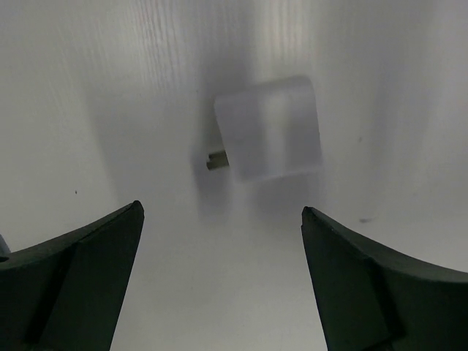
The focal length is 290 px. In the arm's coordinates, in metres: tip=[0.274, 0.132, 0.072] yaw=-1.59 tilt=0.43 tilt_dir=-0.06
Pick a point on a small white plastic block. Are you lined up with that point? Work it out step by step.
Small white plastic block: pixel (267, 121)
Going straight down, the gripper lands at: (224, 166)
Offset right in the picture ~ 0.026 m
Offset up in the picture ~ 0.040 m
Picture right, in the arm's axes = (cos(yaw), sin(yaw)) = (cos(-1.59), sin(-1.59)) = (-0.019, -1.000)
Picture up, in the arm's axes = (-sin(yaw), cos(yaw)) = (1.000, -0.019)
Move = offset right * picture right + offset up * picture up = 0.026 * (-0.019, -1.000) + 0.040 * (1.000, -0.019) = (0.040, -0.027) m
Target = tip + move = (0.274, 0.132) + (0.040, -0.027) = (0.314, 0.105) m
Distance to move = sqrt(0.040**2 + (-0.027)**2) = 0.048 m
Lined up (within 0.02 m)? 0.048 >= 0.02, so no
